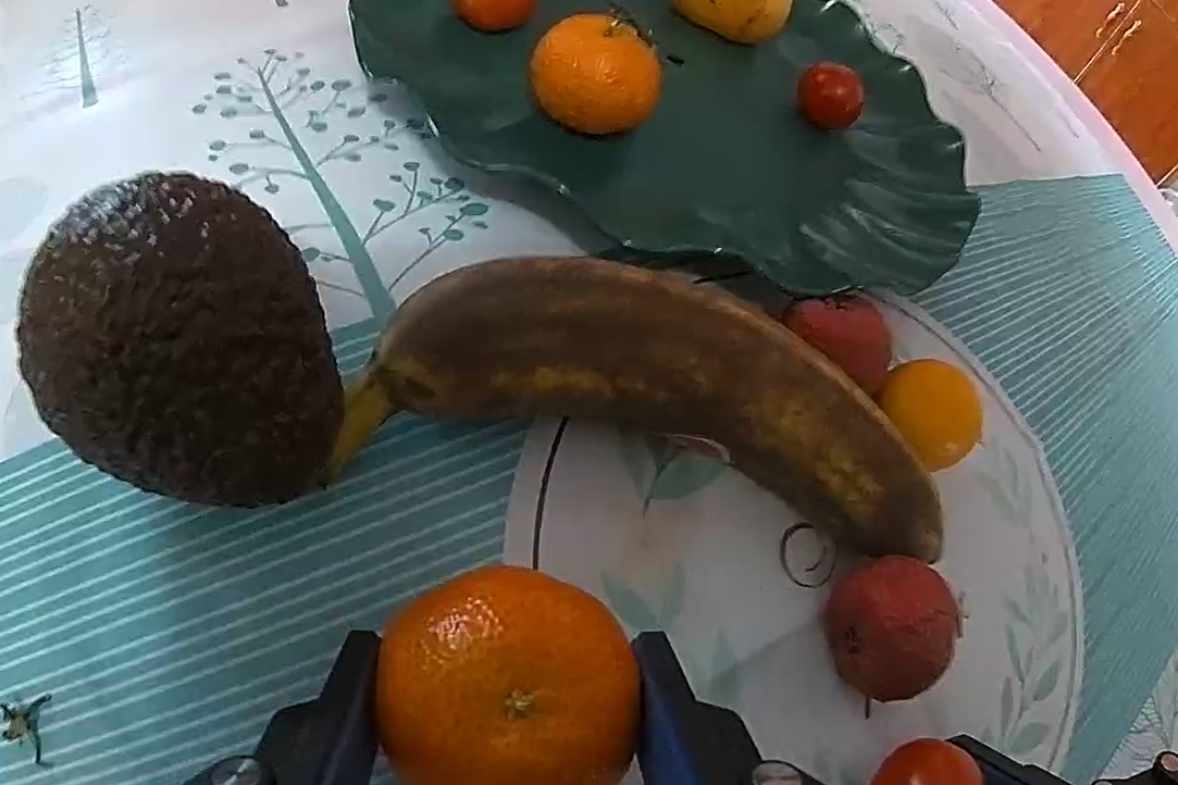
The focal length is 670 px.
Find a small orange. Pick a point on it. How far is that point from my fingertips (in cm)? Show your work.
Where the fingertips would meet: pixel (495, 656), depth ≈ 13.1 cm
Small orange: pixel (509, 675), depth ≈ 9.6 cm
Ahead = object depth − fingertip depth = 9.6 − 13.1 = -3.5 cm
Right of the fingertips ≈ 0.2 cm
Down from the fingertips ≈ -0.6 cm
Total distance = √(ahead² + right² + down²) = √((-3.5)² + 0.2² + (-0.6)²) = 3.6 cm
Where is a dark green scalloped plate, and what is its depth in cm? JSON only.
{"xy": [727, 170], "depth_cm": 19.4}
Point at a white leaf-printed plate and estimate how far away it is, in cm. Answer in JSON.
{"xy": [684, 548], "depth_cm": 15.2}
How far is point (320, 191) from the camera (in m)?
0.174
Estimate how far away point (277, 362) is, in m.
0.109
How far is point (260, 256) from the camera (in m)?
0.109
